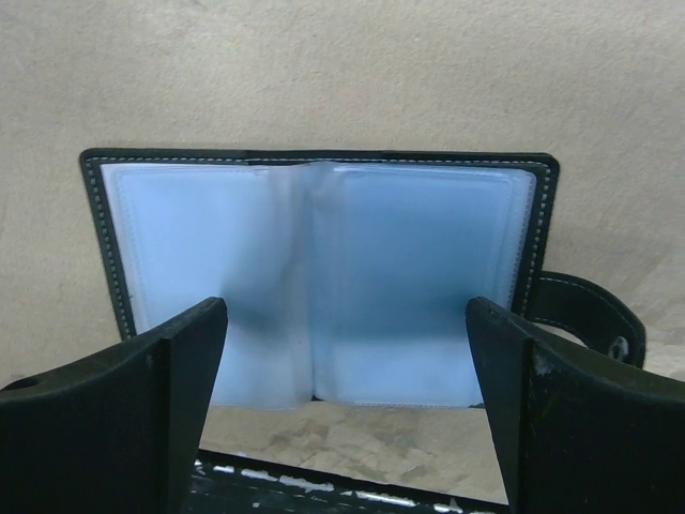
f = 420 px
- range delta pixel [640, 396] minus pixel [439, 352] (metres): -0.10
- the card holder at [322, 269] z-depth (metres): 0.15
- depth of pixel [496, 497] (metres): 0.20
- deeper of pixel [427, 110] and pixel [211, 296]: pixel [211, 296]
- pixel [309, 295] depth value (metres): 0.15
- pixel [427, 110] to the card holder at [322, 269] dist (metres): 0.06
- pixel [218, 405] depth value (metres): 0.19
